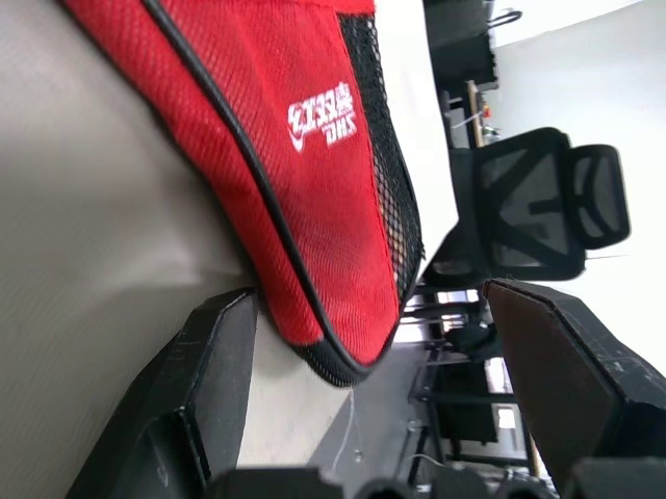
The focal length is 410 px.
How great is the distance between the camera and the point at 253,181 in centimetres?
8.6

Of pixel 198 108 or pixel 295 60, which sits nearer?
pixel 198 108

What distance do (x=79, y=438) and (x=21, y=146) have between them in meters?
0.05

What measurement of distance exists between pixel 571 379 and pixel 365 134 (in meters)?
0.10

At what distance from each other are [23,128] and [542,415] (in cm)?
10.3

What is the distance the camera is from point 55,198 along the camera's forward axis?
68 millimetres

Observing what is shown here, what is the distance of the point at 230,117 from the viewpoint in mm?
80

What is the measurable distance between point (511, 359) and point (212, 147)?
7.9cm

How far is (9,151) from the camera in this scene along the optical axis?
0.06 meters

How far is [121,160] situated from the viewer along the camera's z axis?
0.08 metres

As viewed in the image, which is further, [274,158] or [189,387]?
[274,158]

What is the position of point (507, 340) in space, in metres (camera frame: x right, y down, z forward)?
(0.041, 0.021, 0.098)

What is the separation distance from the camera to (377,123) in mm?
159

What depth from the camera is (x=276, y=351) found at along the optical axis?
0.12m

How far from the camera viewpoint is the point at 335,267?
0.376 ft

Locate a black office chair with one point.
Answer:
(540,208)

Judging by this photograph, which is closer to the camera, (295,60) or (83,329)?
(83,329)

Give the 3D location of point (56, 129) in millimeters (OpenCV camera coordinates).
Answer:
(-47, -21, 68)
